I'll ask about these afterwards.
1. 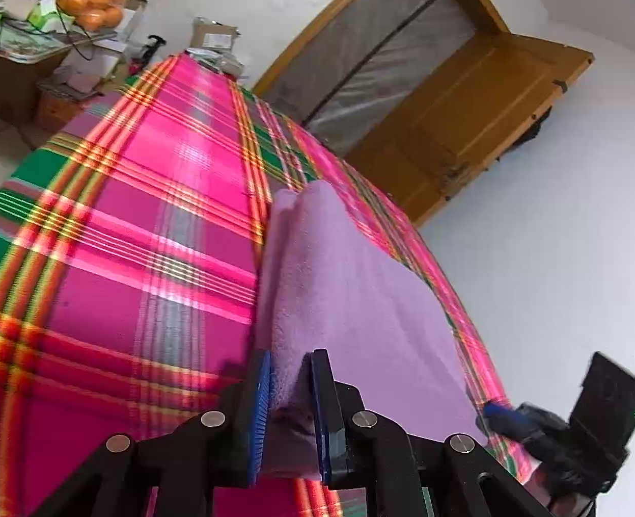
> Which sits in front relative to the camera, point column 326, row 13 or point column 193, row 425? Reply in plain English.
Point column 193, row 425 is the nearer one.
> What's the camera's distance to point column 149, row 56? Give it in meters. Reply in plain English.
Point column 149, row 56 sits about 1.179m away.
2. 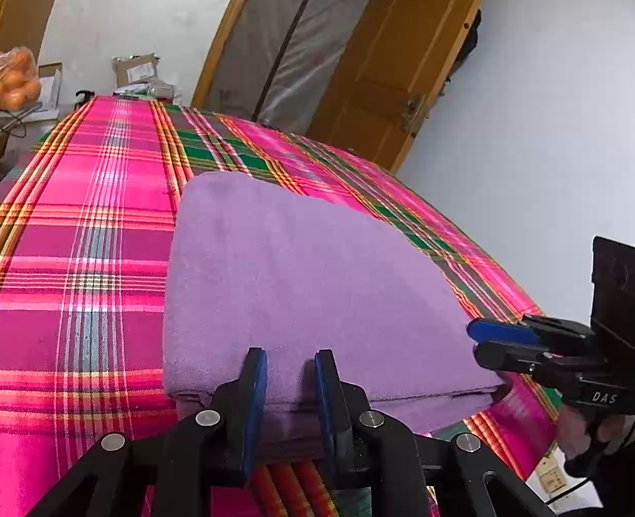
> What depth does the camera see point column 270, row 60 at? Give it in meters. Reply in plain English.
Around 1.707m.
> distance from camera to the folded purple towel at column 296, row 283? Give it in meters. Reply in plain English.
The folded purple towel at column 296, row 283 sits about 0.160m away.
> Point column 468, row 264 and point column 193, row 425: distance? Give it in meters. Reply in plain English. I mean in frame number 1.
Looks like 1.441m.
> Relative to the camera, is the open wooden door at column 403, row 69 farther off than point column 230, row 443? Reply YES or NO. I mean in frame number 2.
YES
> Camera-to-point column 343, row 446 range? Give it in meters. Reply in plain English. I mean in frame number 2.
Depth: 0.068m.
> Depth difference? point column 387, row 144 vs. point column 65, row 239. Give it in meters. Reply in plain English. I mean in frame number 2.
Point column 387, row 144 is farther by 1.155m.
